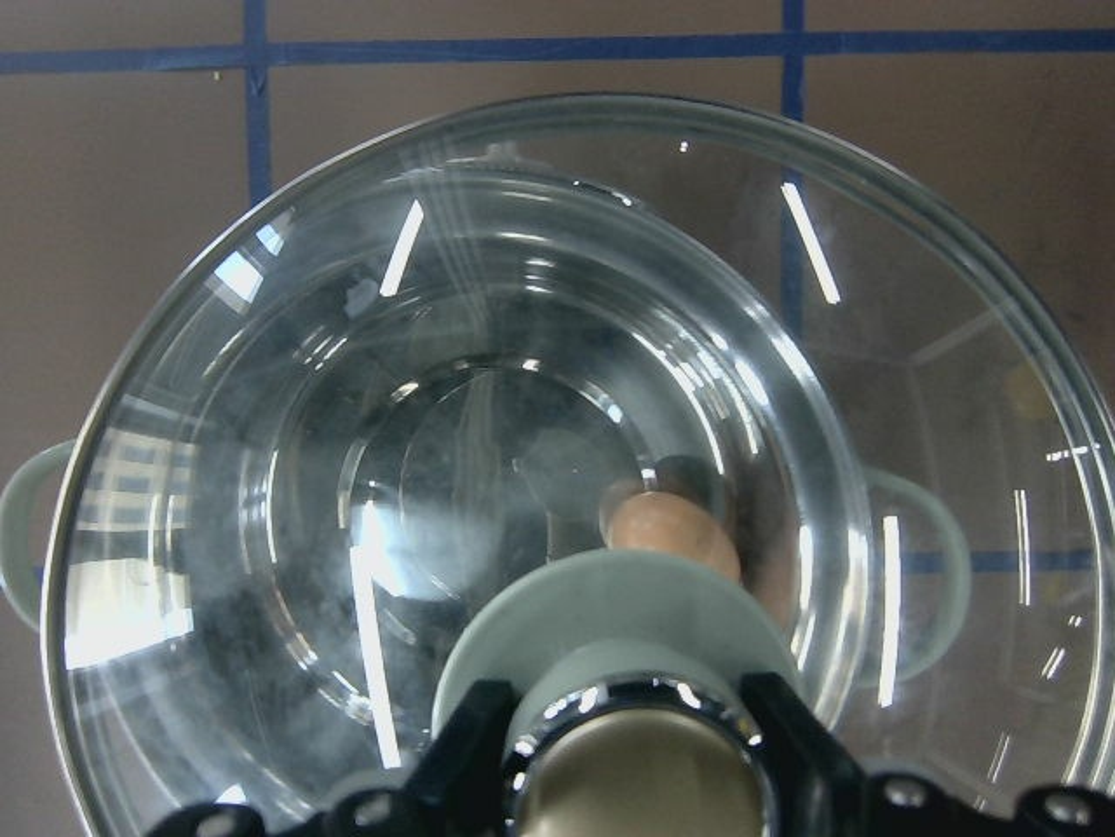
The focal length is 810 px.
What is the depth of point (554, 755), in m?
0.12
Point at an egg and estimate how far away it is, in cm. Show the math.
Location: (659, 522)
Opposite edges: (612, 513), (735, 546)
Apparent span = √((735 − 612)² + (546 − 513)²) = 127 px
Real span ≈ 4.2 cm
Distance = focal length × real span ÷ apparent span = 810 × 4.2 ÷ 127 = 26.8 cm
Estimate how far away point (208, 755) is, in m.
0.19
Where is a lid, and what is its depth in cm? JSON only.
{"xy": [516, 314], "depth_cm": 22.7}
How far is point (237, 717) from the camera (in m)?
0.20
